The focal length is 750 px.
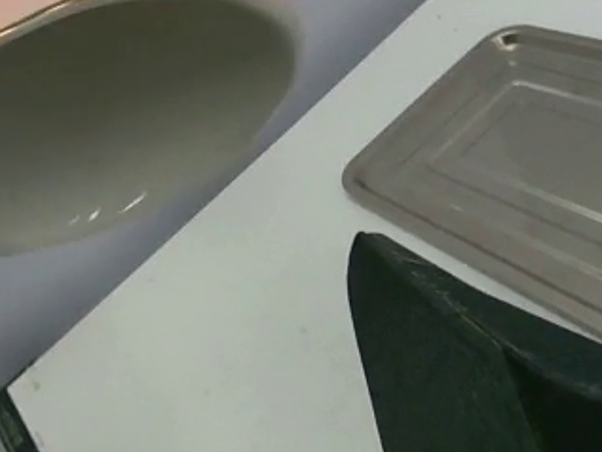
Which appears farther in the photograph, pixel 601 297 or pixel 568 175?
pixel 568 175

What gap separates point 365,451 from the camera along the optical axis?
554mm

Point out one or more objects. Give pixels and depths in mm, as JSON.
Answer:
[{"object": "steel tray", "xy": [599, 177], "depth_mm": 625}]

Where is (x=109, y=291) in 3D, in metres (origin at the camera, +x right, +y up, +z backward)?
(-0.217, -0.075, -0.838)

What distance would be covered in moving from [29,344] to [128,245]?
153 millimetres

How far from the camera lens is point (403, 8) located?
94.2 centimetres

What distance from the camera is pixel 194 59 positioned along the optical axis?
0.454ft

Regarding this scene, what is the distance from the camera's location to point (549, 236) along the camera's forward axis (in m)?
0.607

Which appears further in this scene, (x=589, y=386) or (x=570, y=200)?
(x=570, y=200)

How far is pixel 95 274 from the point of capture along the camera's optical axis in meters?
0.818

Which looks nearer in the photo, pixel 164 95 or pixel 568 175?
pixel 164 95

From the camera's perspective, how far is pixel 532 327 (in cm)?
10.1

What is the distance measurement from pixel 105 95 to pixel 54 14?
0.144 feet

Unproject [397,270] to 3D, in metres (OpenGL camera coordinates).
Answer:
(0.015, -0.007, -0.124)

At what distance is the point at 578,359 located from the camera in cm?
9.1

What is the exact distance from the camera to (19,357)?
2.624 feet

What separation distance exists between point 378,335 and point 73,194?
0.071 metres

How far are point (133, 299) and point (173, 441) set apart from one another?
18.3cm
